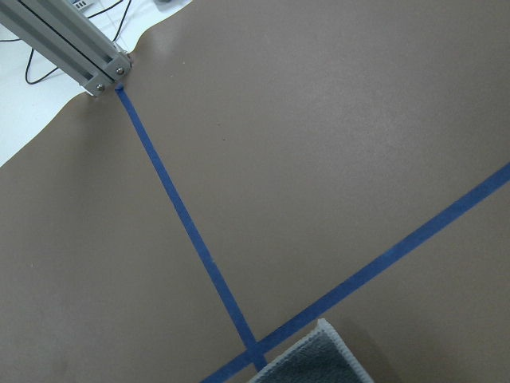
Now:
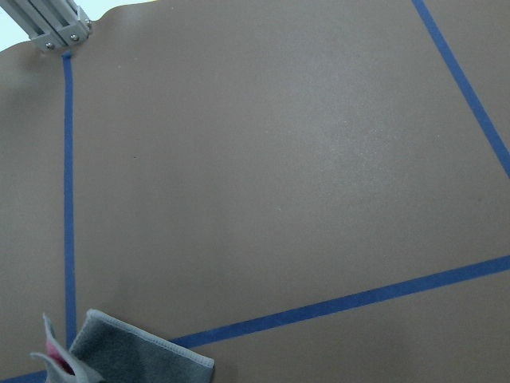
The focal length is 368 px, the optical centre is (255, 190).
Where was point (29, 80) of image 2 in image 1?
[92, 124]
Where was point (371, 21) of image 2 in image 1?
out of view
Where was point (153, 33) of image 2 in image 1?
[189, 39]
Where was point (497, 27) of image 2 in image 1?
out of view
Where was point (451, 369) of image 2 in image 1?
out of view
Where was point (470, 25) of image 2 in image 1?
out of view
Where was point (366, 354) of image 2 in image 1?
out of view
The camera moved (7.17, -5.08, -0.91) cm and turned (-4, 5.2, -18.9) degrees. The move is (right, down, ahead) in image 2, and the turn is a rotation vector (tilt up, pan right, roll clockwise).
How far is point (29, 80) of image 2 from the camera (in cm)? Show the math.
In image 1: (92, 124)
Lens distortion: small
With the camera's turn undone = (92, 124) rotated by (4, -5.2, 18.9) degrees = (84, 36)
Disparity in x = 84 - 29 = 55 px
Pixels from centre = 84 - 255 = -171 px
Depth = (focal length * move right - pixels from centre * move ahead) / disparity = (368 * 7.17 - (-171) * (-0.91)) / 55 = (2638.56 - 155.61) / 55 = 2482.95 / 55 = 45.1 cm
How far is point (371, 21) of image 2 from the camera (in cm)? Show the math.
In image 1: out of view, so can't triangulate
Depth by eye ≈ 38.8 cm
